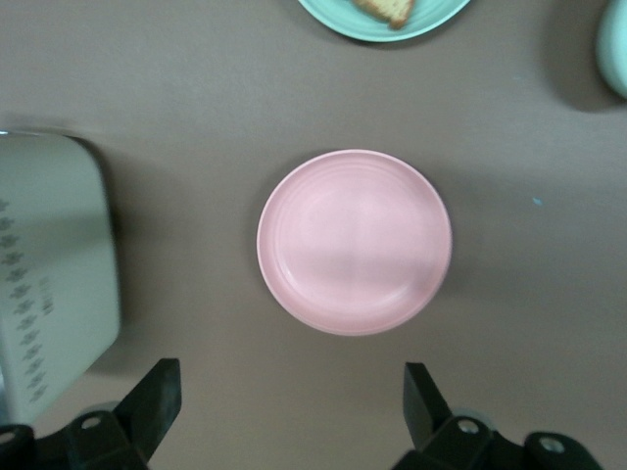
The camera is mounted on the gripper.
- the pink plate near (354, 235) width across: 20.3 centimeters
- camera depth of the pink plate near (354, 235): 40.5 centimeters
